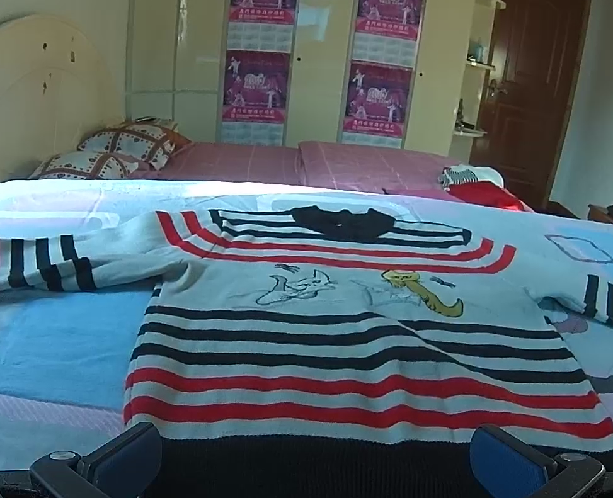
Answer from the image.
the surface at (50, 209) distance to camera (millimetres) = 647
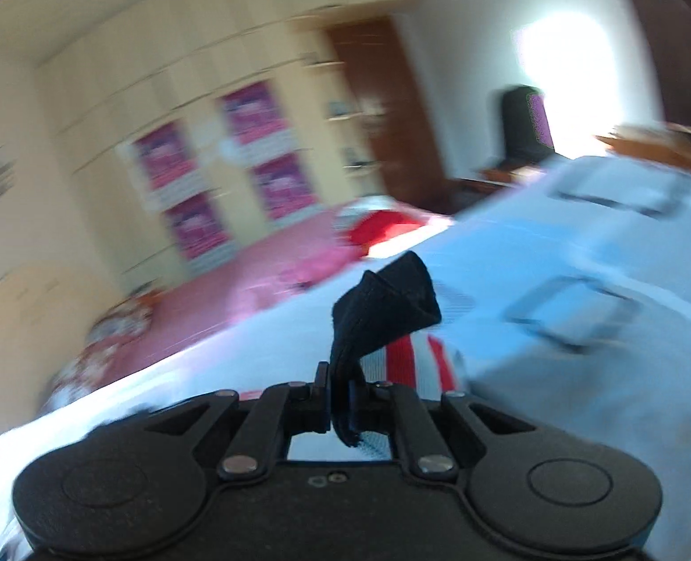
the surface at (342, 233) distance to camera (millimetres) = 1447
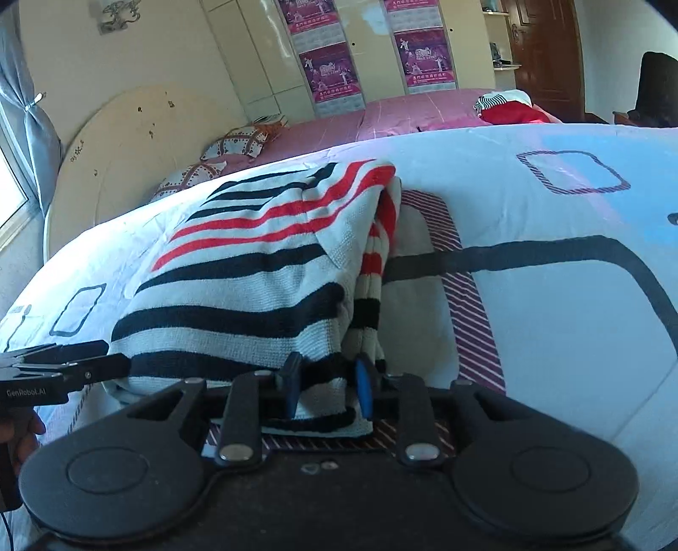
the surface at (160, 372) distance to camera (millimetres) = 149
